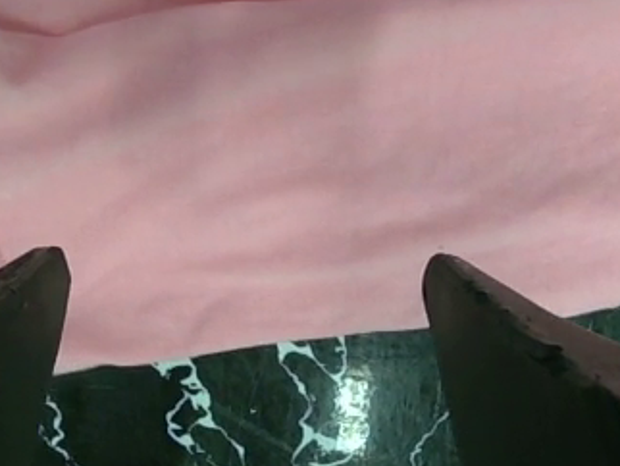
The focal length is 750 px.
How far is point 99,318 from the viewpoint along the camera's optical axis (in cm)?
25.3

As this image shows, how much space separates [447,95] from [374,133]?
0.024 meters

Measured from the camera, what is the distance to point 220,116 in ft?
0.718

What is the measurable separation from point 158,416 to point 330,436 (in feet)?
0.211

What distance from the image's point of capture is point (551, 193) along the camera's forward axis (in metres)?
0.241

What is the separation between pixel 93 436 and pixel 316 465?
0.085 meters

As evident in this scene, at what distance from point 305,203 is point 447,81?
0.057 metres

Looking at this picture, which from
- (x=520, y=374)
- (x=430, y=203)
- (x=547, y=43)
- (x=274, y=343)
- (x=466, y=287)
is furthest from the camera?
(x=274, y=343)

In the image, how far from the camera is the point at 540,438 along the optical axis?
0.098 meters

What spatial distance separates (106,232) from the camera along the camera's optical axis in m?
0.236

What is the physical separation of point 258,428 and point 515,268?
109 mm

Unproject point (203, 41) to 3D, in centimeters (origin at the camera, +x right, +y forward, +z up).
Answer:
(-3.0, 20.7, 5.4)

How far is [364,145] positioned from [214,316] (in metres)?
0.079

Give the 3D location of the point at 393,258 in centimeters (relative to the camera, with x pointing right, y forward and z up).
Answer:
(2.7, 24.9, -0.8)

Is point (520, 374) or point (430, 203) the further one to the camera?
point (430, 203)

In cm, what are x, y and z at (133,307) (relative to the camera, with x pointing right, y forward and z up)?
(-5.9, 25.1, -2.5)

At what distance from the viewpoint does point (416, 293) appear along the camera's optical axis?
10.12 inches

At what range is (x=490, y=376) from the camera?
0.117 m

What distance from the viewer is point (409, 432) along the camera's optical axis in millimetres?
290

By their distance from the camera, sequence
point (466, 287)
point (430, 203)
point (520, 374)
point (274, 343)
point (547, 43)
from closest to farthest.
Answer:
point (520, 374), point (466, 287), point (547, 43), point (430, 203), point (274, 343)

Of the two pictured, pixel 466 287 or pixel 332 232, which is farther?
pixel 332 232

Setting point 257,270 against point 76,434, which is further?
point 76,434

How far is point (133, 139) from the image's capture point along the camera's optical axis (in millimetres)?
220
